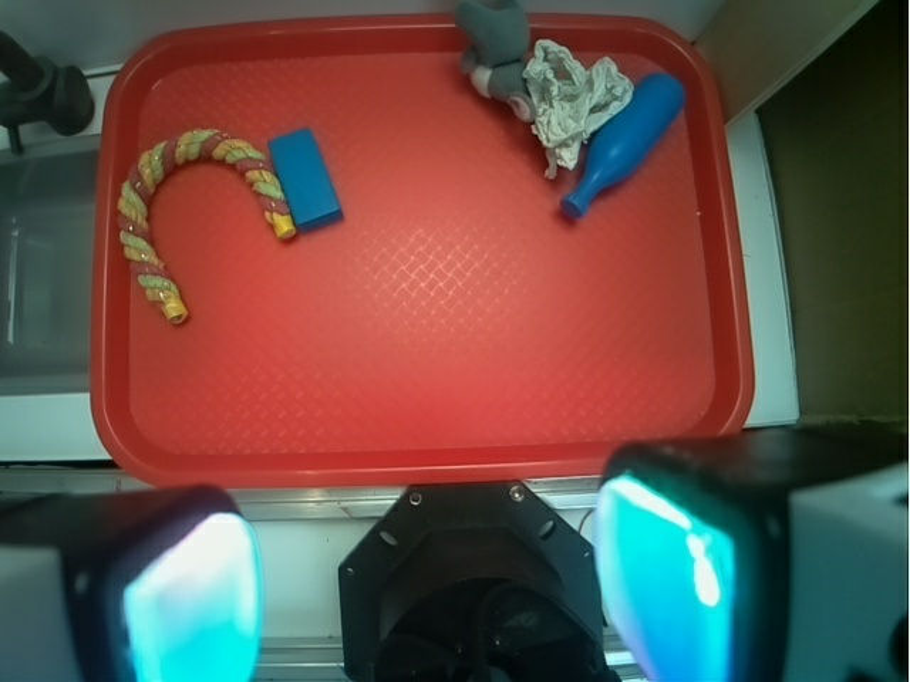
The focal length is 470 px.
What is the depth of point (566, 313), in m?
0.310
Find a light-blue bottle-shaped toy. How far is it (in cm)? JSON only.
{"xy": [626, 142], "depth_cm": 29.6}
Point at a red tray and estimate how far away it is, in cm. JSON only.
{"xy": [427, 412], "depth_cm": 30.2}
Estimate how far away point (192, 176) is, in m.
0.313
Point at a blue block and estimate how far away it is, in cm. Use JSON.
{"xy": [306, 178], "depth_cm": 30.4}
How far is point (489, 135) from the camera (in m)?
0.320
